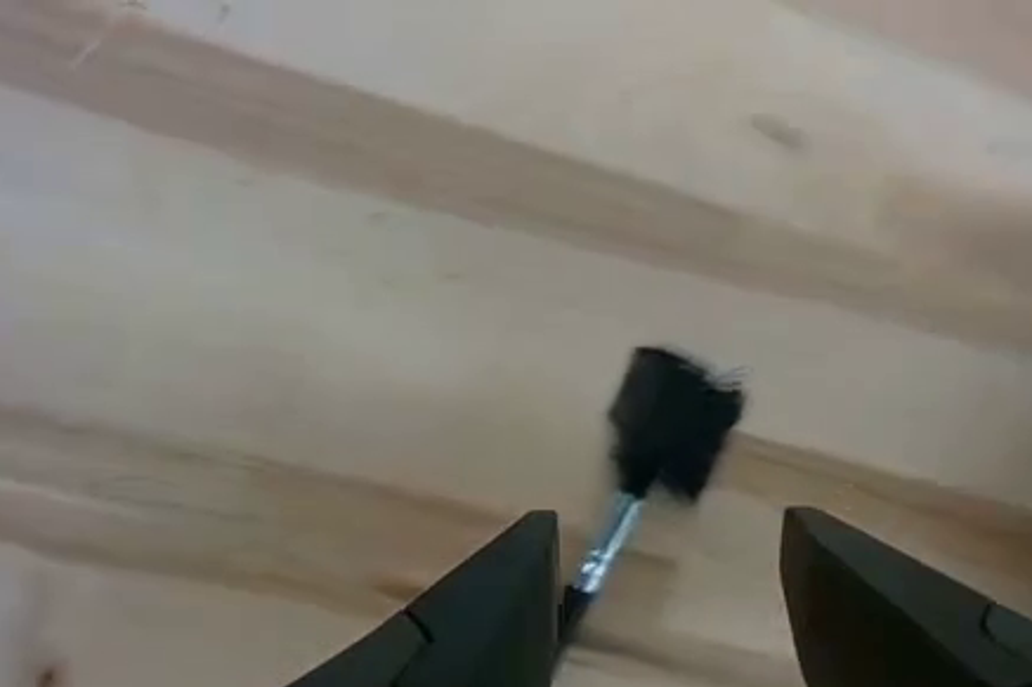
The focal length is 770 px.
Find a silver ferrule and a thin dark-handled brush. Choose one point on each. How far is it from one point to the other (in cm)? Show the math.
Silver ferrule: pixel (626, 504), depth ≈ 15.8 cm
Thin dark-handled brush: pixel (678, 404), depth ≈ 15.5 cm
Gap across the image ≈ 2.3 cm
Depth gap = 15.8 − 15.5 = 0.3 cm
Distance = √(gap across the image² + depth gap²) = √(2.3² + 0.3²) = 2.3 cm
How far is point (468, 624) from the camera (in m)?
0.072
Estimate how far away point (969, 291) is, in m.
0.171
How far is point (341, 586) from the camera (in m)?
0.153
